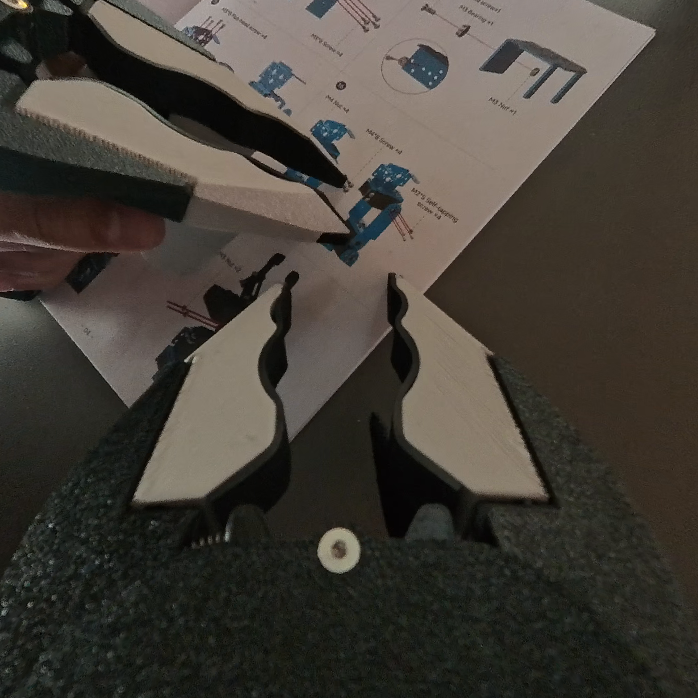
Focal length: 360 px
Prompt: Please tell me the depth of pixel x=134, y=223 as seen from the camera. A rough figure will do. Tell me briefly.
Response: The depth is 11 centimetres.

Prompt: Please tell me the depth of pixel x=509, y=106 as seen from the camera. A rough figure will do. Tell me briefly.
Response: 16 centimetres from the camera.

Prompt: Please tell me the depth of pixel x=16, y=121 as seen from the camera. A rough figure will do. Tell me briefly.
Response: Roughly 8 centimetres from the viewpoint.

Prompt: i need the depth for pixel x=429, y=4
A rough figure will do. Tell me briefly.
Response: Maybe 17 centimetres.

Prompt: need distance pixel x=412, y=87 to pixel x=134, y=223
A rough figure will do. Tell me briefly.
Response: They're about 15 centimetres apart.

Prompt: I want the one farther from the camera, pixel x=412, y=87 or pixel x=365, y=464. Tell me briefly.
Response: Pixel x=412, y=87 is the more distant one.

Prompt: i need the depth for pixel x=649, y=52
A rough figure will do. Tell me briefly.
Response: About 16 centimetres from the camera.

